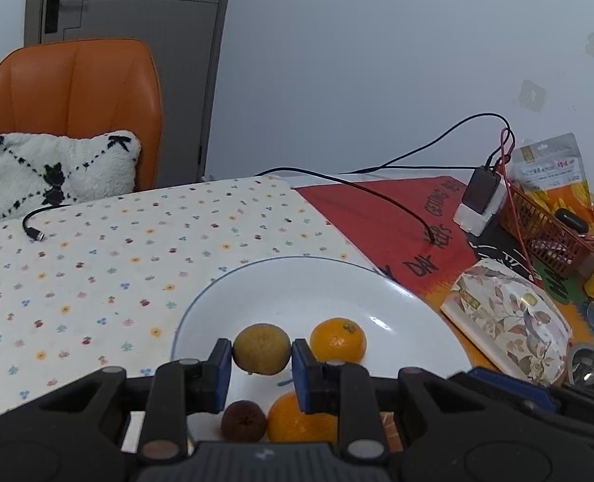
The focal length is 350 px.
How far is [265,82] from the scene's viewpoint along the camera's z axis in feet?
4.138

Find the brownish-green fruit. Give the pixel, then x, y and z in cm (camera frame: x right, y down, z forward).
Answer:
(261, 348), at (-1.5, 4.7, 14.7)

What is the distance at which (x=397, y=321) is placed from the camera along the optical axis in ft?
0.884

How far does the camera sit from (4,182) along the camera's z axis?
49.0cm

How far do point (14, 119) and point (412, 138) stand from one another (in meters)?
0.955

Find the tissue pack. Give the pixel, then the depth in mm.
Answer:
[508, 317], 272 mm

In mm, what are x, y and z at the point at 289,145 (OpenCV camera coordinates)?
(-22, -345, 1232)

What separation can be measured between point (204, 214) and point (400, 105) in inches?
26.91

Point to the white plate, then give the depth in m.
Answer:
[409,326], 0.265 m

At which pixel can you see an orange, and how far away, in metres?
[338,341], 0.224 metres

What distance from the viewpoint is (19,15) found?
817mm

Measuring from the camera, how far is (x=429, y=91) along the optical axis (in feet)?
2.500

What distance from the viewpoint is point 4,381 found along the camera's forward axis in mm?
160

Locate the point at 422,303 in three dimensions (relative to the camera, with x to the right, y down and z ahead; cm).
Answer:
(10.3, 4.9, 26.9)

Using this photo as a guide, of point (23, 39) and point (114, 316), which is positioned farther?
point (23, 39)

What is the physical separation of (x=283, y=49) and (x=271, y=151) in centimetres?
40.0

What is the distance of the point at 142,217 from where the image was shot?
0.347 meters

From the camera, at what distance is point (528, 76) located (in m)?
0.553

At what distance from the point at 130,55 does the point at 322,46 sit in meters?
0.622

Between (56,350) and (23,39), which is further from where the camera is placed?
(23,39)

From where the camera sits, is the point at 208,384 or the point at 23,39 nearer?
the point at 208,384
